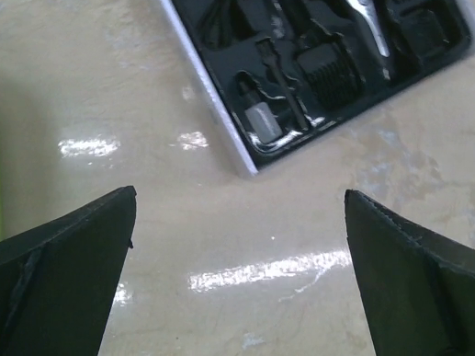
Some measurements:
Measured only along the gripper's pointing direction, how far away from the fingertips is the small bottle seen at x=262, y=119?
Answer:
approximately 12 cm
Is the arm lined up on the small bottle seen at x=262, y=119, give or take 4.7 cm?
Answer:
nope
